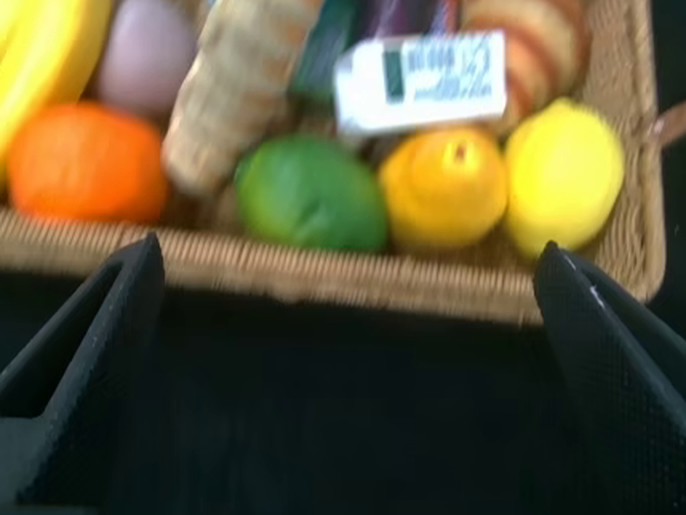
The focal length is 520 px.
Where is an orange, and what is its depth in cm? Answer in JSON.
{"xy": [87, 175], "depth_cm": 23.7}
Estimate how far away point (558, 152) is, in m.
0.273
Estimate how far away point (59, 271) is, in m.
0.293
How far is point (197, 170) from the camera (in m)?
0.260
